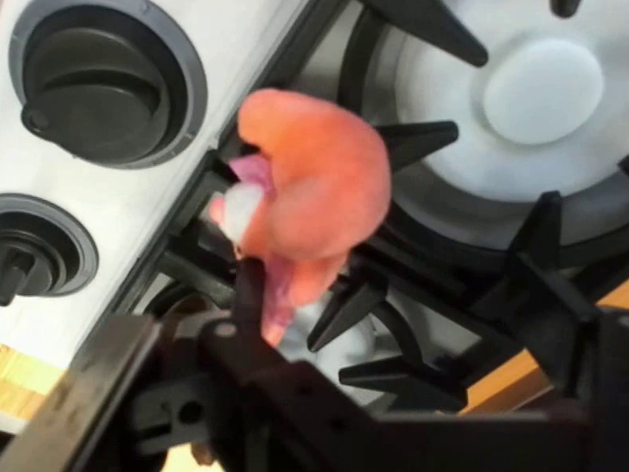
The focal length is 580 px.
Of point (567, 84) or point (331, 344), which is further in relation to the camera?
point (331, 344)

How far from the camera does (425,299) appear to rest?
20.4cm

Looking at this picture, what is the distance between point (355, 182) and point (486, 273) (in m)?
0.078

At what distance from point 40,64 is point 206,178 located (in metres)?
0.057

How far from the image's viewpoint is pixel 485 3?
0.469ft

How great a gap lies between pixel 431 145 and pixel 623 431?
9.6cm

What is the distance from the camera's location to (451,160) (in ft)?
0.567

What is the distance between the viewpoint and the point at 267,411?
90 millimetres

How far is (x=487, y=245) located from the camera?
193mm

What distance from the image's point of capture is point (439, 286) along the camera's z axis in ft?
0.670

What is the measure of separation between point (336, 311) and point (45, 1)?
129mm

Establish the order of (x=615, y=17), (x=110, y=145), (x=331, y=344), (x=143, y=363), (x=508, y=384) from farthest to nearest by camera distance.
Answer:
(x=508, y=384) > (x=331, y=344) > (x=110, y=145) > (x=615, y=17) > (x=143, y=363)

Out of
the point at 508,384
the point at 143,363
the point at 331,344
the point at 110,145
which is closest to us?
the point at 143,363

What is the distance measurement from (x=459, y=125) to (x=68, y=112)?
110mm

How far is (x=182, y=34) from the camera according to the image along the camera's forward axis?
0.526 ft

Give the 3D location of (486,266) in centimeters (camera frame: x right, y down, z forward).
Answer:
(5.5, 1.0, 18.9)

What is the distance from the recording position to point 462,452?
86 millimetres

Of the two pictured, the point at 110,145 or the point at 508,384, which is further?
the point at 508,384

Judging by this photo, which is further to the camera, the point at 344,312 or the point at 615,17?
the point at 344,312

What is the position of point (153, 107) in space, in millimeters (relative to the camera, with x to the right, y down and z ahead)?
(-46, -37, 164)

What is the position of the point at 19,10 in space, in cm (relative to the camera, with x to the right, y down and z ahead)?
(-8.3, -6.4, 16.1)

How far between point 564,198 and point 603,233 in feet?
0.057

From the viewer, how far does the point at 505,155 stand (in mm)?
170
